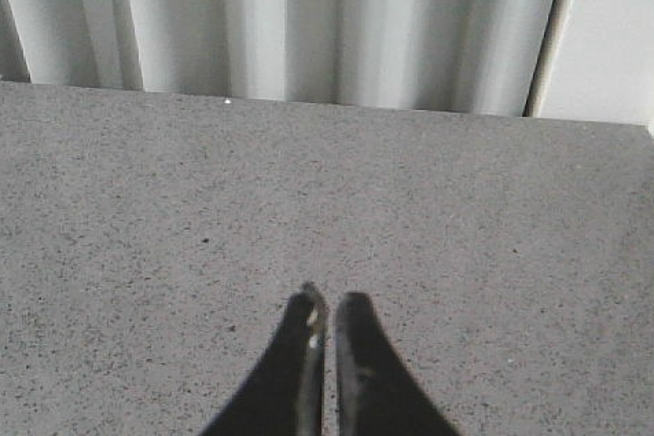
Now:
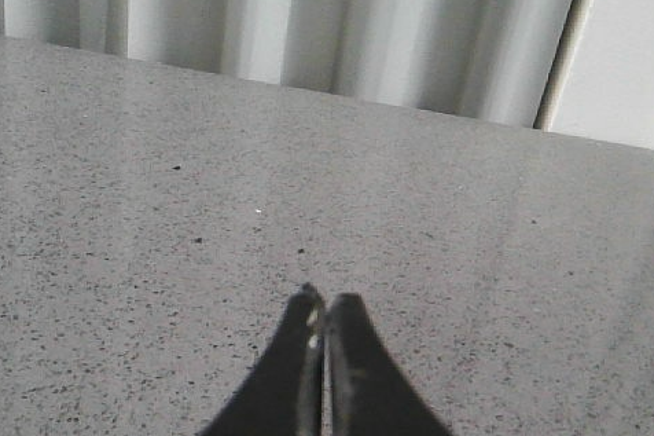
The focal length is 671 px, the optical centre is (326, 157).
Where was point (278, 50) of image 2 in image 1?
[280, 69]
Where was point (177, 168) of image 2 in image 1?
[208, 239]
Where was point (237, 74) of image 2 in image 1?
[245, 95]
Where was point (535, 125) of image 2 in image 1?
[524, 113]
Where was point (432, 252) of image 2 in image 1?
[427, 303]
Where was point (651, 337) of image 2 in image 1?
[608, 372]
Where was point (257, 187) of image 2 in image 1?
[277, 250]
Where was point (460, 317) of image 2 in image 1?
[451, 376]
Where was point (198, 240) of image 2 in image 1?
[234, 325]
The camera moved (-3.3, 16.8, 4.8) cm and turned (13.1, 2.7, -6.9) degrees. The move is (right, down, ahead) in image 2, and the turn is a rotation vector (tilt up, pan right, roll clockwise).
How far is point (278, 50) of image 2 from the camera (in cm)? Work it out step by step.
Match in image 1: (280, 69)
Lens distortion: small
With the camera's turn undone = (280, 69) rotated by (-13.1, -2.7, 6.9) degrees = (250, 216)
Shift in y = 216 - 50 = 166 px
Pixels from centre = 216 - 157 = 59 px
Depth = (focal length * move down - pixels from centre * move ahead) / shift = (671 * 16.8 - 59 * 4.8) / 166 = (11272.8 - 283.2) / 166 = 10989.6 / 166 = 66.2 cm
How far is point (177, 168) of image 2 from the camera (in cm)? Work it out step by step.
Match in image 1: (208, 239)
Lens distortion: small
With the camera's turn undone = (208, 239) rotated by (-13.1, -2.7, 6.9) degrees = (148, 385)
Shift in y = 385 - 168 = 217 px
Pixels from centre = 385 - 157 = 228 px
Depth = (focal length * move down - pixels from centre * move ahead) / shift = (671 * 16.8 - 228 * 4.8) / 217 = (11272.8 - 1094.4) / 217 = 10178.4 / 217 = 46.9 cm
